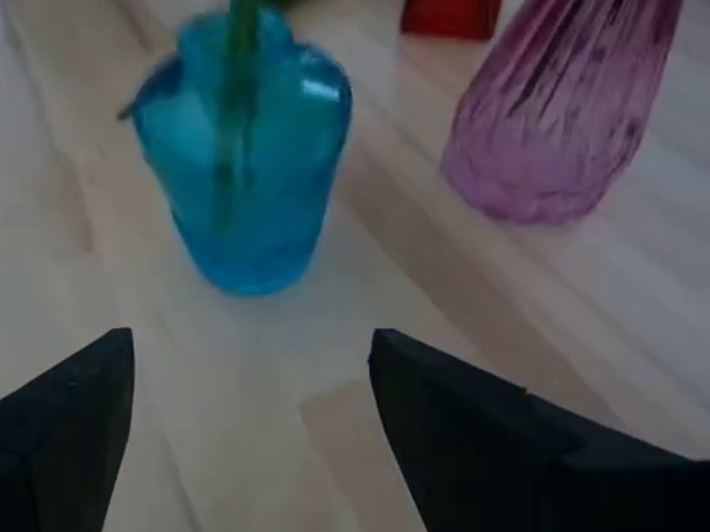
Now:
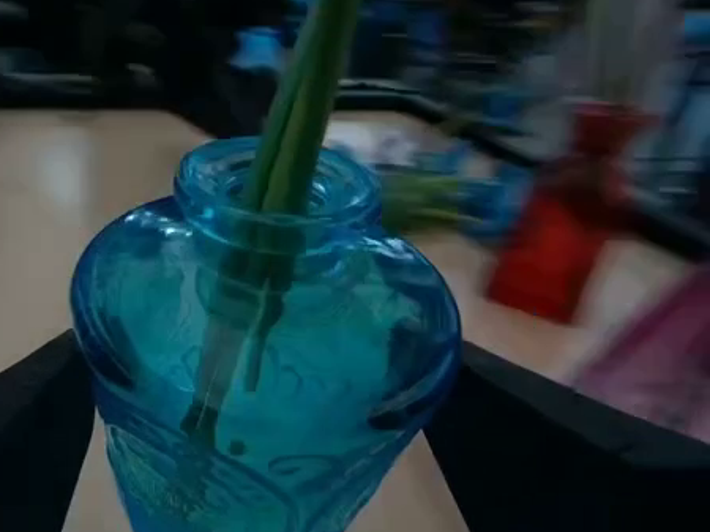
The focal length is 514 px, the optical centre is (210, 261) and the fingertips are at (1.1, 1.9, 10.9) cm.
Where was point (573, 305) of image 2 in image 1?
[488, 21]
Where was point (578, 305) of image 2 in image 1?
[495, 19]
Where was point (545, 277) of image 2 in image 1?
out of view
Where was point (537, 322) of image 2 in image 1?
[456, 42]
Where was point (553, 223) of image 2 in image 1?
out of view
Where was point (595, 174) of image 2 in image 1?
out of view
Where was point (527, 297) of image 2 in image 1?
[442, 23]
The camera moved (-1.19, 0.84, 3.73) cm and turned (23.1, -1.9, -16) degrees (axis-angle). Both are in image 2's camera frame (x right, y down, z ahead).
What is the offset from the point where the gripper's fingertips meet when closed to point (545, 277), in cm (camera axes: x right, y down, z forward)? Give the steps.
Match in image 1: out of view, so can't triangulate
Depth ≈ 28.0 cm
Right of the camera ≈ 18.4 cm
Down from the camera ≈ 0.9 cm
Offset = (right, down, depth) − fingertips = (18.4, 0.9, 28.0) − (1.1, 1.9, 10.9) = (17.3, -1.0, 17.1) cm
Between the fingers? no
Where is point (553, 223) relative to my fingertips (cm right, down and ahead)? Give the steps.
Match in image 1: out of view, so can't triangulate
Depth ≈ 26.9 cm
Right of the camera = (x − centre x) × depth / focal length = (553 − 210) × 26.9 / 514 = 18.0 cm
Down from the camera = (y − centre y) × depth / focal length = (223 − 261) × 26.9 / 514 = -2.0 cm
Offset = (right, down, depth) − fingertips = (18.0, -2.0, 26.9) − (1.1, 1.9, 10.9) = (16.9, -3.9, 16.0) cm
Between the fingers? no
